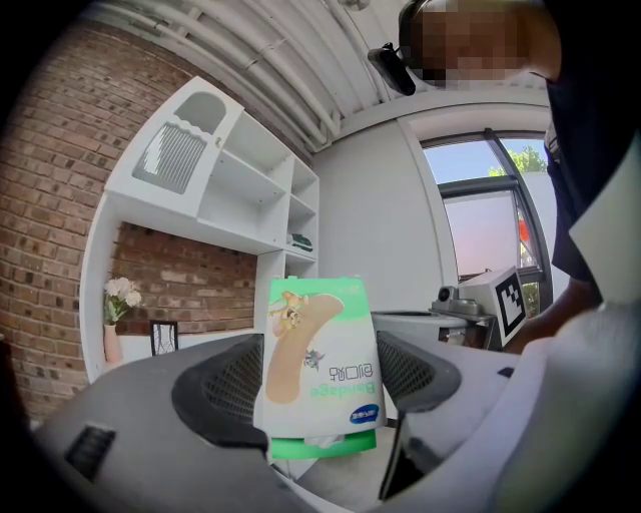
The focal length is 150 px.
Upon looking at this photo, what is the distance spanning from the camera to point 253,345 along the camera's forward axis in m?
0.072

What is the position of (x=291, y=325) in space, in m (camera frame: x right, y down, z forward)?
(-0.019, 0.045, 0.091)

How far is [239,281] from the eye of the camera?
33.24 inches

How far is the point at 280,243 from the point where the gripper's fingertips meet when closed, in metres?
0.690

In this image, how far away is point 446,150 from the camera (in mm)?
1214

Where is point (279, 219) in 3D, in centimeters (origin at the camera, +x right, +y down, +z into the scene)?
(-22.9, -19.5, 79.7)

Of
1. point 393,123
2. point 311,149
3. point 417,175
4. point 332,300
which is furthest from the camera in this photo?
point 311,149

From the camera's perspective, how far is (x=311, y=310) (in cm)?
9.7

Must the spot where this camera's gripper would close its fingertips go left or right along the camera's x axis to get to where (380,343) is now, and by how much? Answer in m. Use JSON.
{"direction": "right", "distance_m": 0.027}

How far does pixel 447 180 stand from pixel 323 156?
4.636 ft

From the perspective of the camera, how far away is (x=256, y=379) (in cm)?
7.1

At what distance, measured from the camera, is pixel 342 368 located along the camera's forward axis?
76 mm

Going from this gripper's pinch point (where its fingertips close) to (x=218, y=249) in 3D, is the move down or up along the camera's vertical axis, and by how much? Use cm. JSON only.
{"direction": "up", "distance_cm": 8.5}

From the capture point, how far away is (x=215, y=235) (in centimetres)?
56.0

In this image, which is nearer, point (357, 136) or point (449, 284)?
point (449, 284)

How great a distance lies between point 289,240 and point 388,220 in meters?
0.758

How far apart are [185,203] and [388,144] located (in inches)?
65.88

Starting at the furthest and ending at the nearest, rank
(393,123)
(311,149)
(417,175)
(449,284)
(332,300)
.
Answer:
(311,149)
(393,123)
(417,175)
(449,284)
(332,300)

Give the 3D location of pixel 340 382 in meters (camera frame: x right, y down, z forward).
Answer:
(0.010, 0.072, 0.071)

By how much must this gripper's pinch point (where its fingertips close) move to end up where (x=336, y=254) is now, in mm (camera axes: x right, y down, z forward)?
(110, -59, 1141)

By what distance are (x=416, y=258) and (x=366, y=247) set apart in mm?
371

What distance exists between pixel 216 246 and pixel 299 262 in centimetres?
51.8

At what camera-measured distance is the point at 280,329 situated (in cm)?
8.9

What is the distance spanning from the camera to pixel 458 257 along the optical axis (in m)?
1.026

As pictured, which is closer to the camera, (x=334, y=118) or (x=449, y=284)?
(x=449, y=284)

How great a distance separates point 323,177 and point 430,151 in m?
1.304
